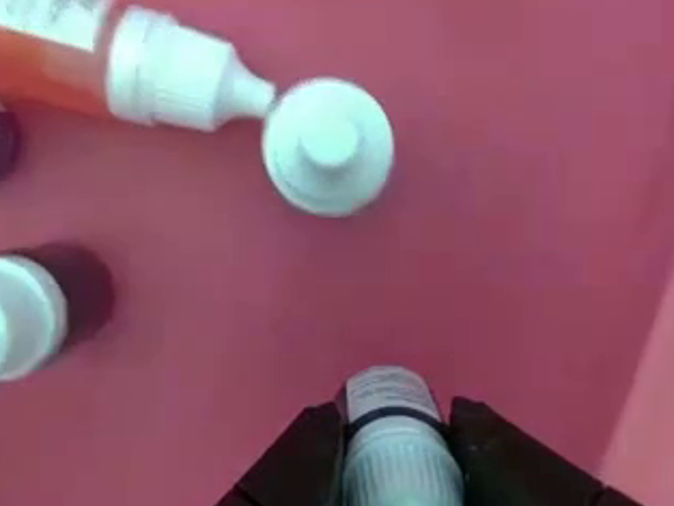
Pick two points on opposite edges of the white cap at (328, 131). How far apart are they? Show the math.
True span ≈ 2.1 cm
Endpoints: (328, 78), (328, 216)
Span in pixels = 216 − 78 = 138 px
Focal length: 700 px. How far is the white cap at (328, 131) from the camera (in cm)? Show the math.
Depth = focal length × true span / span in pixels = 700 × 2.1 / 138 = 10.7 cm
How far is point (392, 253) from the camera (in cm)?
13.0
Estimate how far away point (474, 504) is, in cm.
8.5
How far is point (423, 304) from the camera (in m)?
0.13
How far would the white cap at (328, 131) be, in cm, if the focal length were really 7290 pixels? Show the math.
Depth = focal length × true span / span in pixels = 7290 × 2.1 / 138 = 110.9 cm
